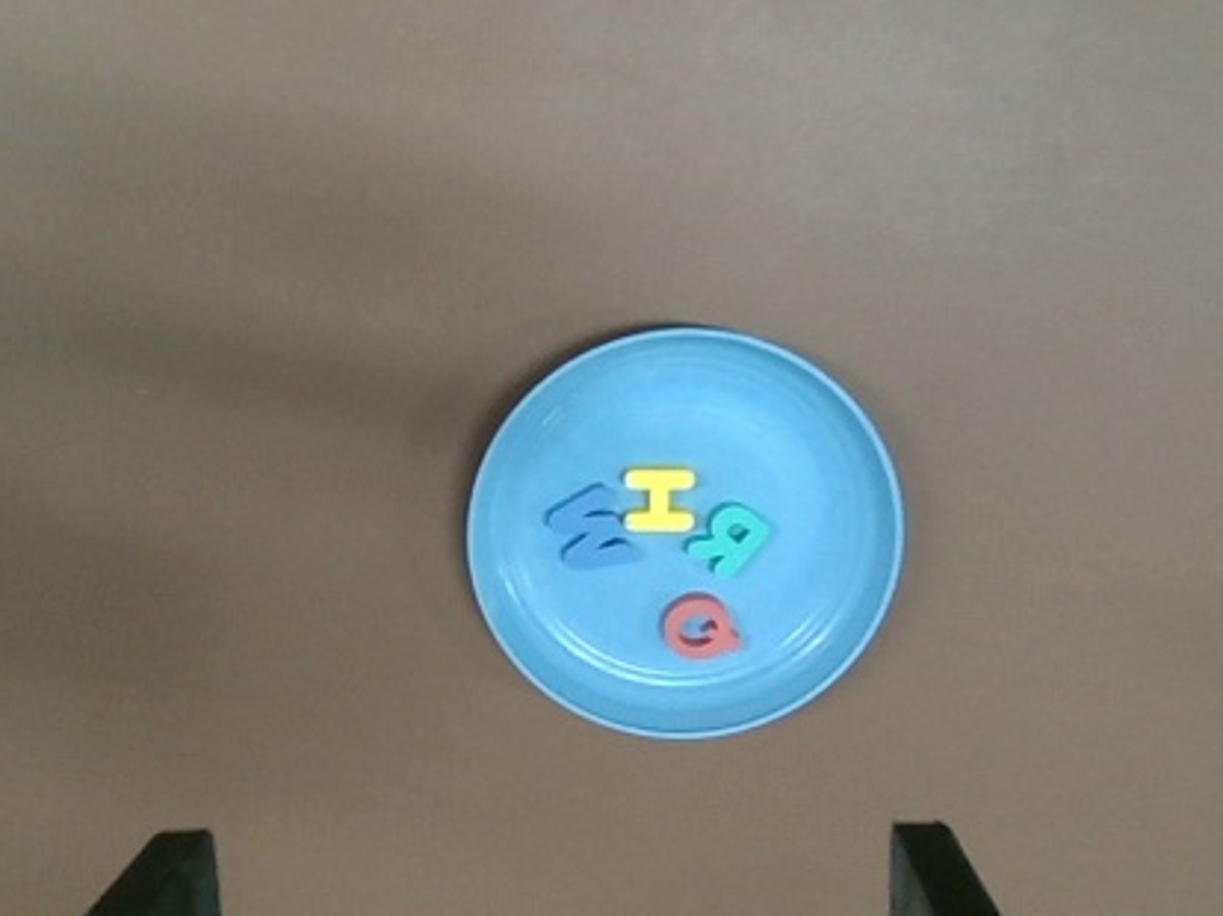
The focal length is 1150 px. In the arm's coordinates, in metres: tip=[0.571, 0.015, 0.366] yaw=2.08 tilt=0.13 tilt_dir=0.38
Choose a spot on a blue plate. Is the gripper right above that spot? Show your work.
Blue plate: at (680, 506)
Where the gripper would land: (613, 365)
Offset right in the picture ≈ 0.030 m
Offset up in the picture ≈ -0.068 m
Picture right, in the arm's axes = (cos(yaw), sin(yaw)) = (cos(2.08), sin(2.08)) = (-0.487, 0.873)
Picture up, in the arm's axes = (-sin(yaw), cos(yaw)) = (-0.873, -0.487)
Move = offset right × picture right + offset up × picture up = 0.030 × (-0.487, 0.873) + (-0.068) × (-0.873, -0.487) = (0.045, 0.059) m
Goal = tip + move = (0.571, 0.015) + (0.045, 0.059) = (0.616, 0.074) m
Length of the move = √(0.045² + 0.059²) = 0.074 m
Lined up (within 0.02 m)? 0.074 ≥ 0.02, so no
